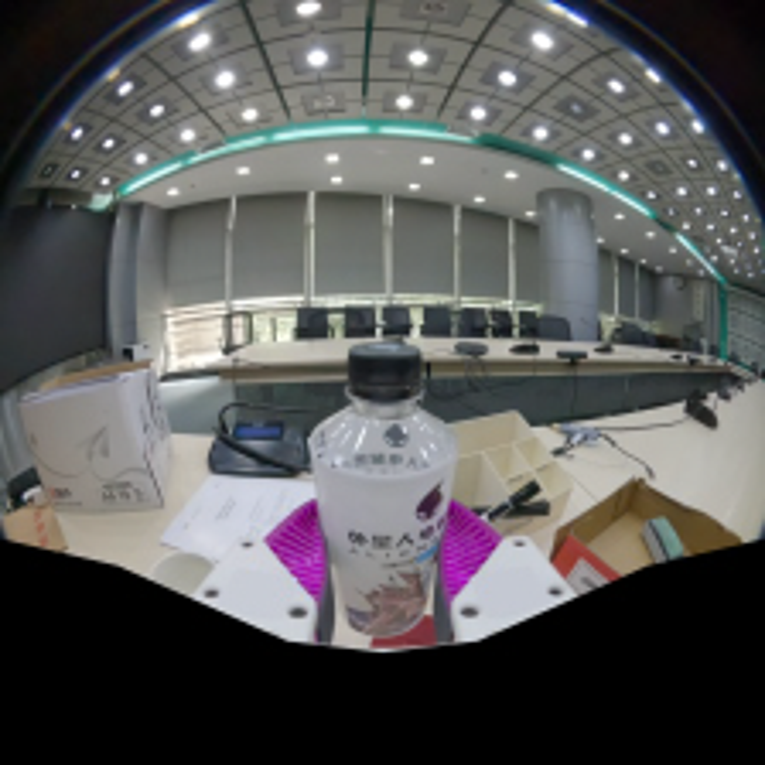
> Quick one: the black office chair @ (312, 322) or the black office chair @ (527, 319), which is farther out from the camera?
black office chair @ (527, 319)
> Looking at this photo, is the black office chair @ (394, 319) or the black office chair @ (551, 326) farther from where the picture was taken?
black office chair @ (394, 319)
